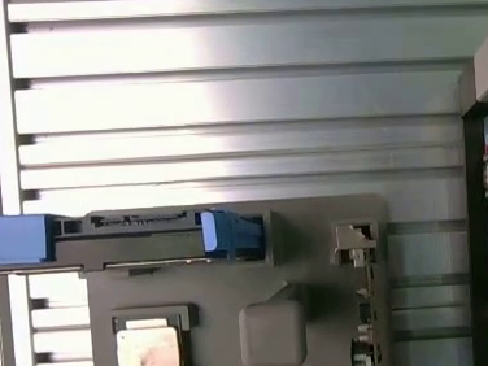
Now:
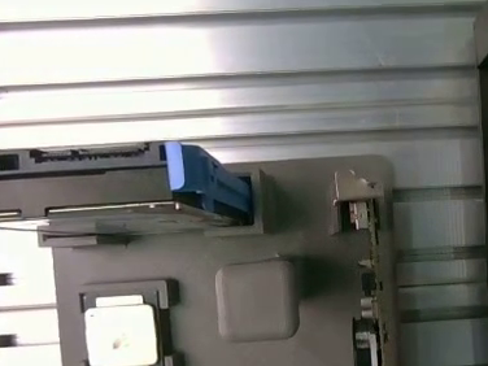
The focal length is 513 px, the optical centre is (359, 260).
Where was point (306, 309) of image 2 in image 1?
[311, 331]
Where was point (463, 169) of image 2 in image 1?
[450, 205]
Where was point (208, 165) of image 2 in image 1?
[232, 223]
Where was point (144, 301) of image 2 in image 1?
[168, 324]
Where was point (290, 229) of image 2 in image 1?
[296, 259]
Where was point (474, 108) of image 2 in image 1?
[459, 151]
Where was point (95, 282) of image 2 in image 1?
[125, 307]
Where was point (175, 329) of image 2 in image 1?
[195, 348]
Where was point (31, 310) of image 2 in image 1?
[67, 331]
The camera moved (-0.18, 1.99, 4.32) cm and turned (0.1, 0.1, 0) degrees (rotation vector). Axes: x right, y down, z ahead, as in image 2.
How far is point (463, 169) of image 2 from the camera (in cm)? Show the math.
Match in image 1: (450, 205)
Lens distortion: small
With the camera's turn undone = (450, 205) rotated by (-0.1, -0.1, 0) degrees = (449, 206)
Disparity in y = 206 − 169 = 37 px
Pixels from centre = 206 − 260 = -54 px
Depth = (focal length × move down − pixels from centre × move ahead) ÷ disparity = (513 × 1.99 − (-54) × 4.32) ÷ 37 = (1020.87 − (-233.28)) ÷ 37 = 1254.15 ÷ 37 = 33.9 cm
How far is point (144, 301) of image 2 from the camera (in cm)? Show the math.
Match in image 1: (168, 324)
Lens distortion: small
With the camera's turn undone = (168, 324) rotated by (-0.1, -0.1, 0) degrees = (167, 325)
Disparity in y = 325 − 301 = 24 px
Pixels from centre = 325 − 260 = 65 px
Depth = (focal length × move down − pixels from centre × move ahead) ÷ disparity = (513 × 1.99 − 65 × 4.32) ÷ 24 = (1020.87 − 280.8) ÷ 24 = 740.07 ÷ 24 = 30.8 cm
